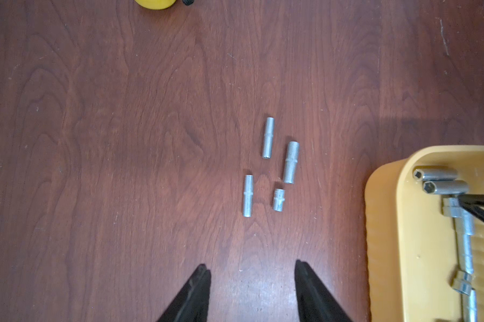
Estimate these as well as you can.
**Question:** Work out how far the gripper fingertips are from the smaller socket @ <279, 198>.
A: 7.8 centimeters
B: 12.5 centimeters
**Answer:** B: 12.5 centimeters

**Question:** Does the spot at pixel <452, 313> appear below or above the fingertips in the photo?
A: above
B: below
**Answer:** B: below

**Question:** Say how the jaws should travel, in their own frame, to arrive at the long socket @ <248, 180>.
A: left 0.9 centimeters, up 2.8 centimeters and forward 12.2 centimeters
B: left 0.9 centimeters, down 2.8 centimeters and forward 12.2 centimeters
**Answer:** B: left 0.9 centimeters, down 2.8 centimeters and forward 12.2 centimeters

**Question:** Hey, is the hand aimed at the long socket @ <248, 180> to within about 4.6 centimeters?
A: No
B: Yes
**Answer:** B: Yes

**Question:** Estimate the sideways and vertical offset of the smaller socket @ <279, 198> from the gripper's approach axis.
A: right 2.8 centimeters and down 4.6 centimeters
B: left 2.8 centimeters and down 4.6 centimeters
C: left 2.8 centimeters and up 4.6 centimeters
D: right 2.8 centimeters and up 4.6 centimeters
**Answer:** A: right 2.8 centimeters and down 4.6 centimeters

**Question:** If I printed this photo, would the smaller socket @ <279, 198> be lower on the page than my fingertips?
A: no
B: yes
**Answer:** A: no

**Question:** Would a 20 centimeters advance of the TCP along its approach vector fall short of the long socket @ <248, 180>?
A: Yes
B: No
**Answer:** B: No

